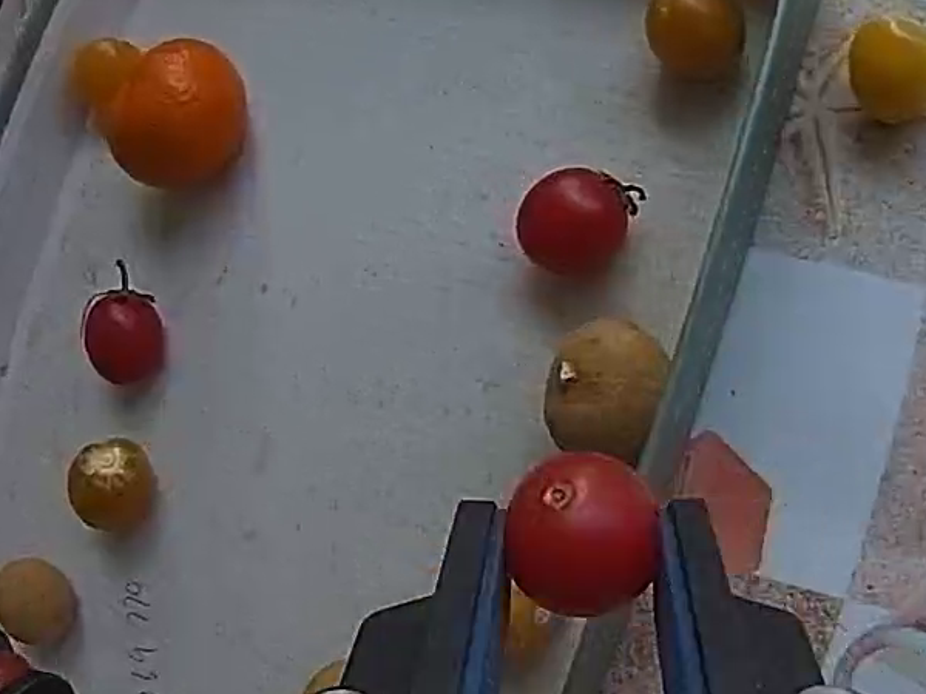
[request] Sliding the small yellow tomato at (894, 59) straight sideways out of the frame, which way is the longer trip, right or left?
[reply] left
[request] In image coordinates where y increases downward, which object has the smaller y value: the red tomato at (577, 518) or the small yellow tomato at (894, 59)?
[reply] the small yellow tomato
[request] Splitting the image down the middle and listing items per half, on which half's list, left or right, does the small yellow tomato at (894, 59) not appear?
[reply] left
